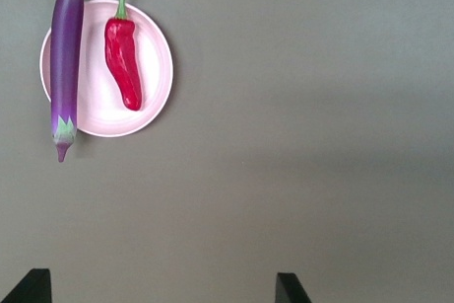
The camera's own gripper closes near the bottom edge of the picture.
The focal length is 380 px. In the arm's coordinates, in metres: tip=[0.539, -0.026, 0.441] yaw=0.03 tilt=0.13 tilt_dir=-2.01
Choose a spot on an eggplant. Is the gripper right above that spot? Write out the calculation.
Eggplant: pixel (66, 57)
Going straight down, the gripper lands at: (198, 132)
Gap right in the picture ≈ -0.175 m
Gap up in the picture ≈ 0.116 m
Picture right, in the arm's axes = (cos(yaw), sin(yaw)) = (cos(0.03), sin(0.03)) = (1.000, 0.030)
Picture up, in the arm's axes = (-sin(yaw), cos(yaw)) = (-0.030, 1.000)
Move = gap right × picture right + gap up × picture up = -0.175 × (1.000, 0.030) + 0.116 × (-0.030, 1.000) = (-0.178, 0.111) m
Goal = tip + move = (0.539, -0.026) + (-0.178, 0.111) = (0.361, 0.085) m
Distance to move = √((-0.178)² + 0.111²) = 0.210 m
Lined up (within 0.02 m)? 0.210 ≥ 0.02, so no
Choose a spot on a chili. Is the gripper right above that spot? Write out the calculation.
Chili: pixel (124, 61)
Going straight down, the gripper lands at: (198, 132)
Gap right in the picture ≈ -0.101 m
Gap up in the picture ≈ 0.109 m
Picture right, in the arm's axes = (cos(yaw), sin(yaw)) = (cos(0.03), sin(0.03)) = (1.000, 0.030)
Picture up, in the arm's axes = (-sin(yaw), cos(yaw)) = (-0.030, 1.000)
Move = gap right × picture right + gap up × picture up = -0.101 × (1.000, 0.030) + 0.109 × (-0.030, 1.000) = (-0.104, 0.106) m
Goal = tip + move = (0.539, -0.026) + (-0.104, 0.106) = (0.435, 0.080) m
Distance to move = √((-0.104)² + 0.106²) = 0.148 m
Lined up (within 0.02 m)? 0.148 ≥ 0.02, so no
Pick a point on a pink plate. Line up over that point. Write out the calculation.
Pink plate: pixel (155, 57)
Going straight down, the gripper lands at: (198, 132)
Gap right in the picture ≈ -0.061 m
Gap up in the picture ≈ 0.114 m
Picture right, in the arm's axes = (cos(yaw), sin(yaw)) = (cos(0.03), sin(0.03)) = (1.000, 0.030)
Picture up, in the arm's axes = (-sin(yaw), cos(yaw)) = (-0.030, 1.000)
Move = gap right × picture right + gap up × picture up = -0.061 × (1.000, 0.030) + 0.114 × (-0.030, 1.000) = (-0.064, 0.112) m
Goal = tip + move = (0.539, -0.026) + (-0.064, 0.112) = (0.475, 0.086) m
Distance to move = √((-0.064)² + 0.112²) = 0.129 m
Lined up before the move (within 0.02 m)? 0.129 ≥ 0.02, so no
